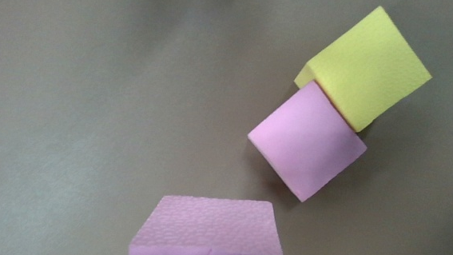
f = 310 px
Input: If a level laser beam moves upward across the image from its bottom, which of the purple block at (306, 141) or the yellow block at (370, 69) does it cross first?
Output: the purple block
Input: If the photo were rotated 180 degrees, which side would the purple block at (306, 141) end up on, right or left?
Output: left
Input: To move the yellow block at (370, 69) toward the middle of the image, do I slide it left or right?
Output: left
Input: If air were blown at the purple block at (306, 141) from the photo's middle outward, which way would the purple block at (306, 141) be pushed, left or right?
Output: right
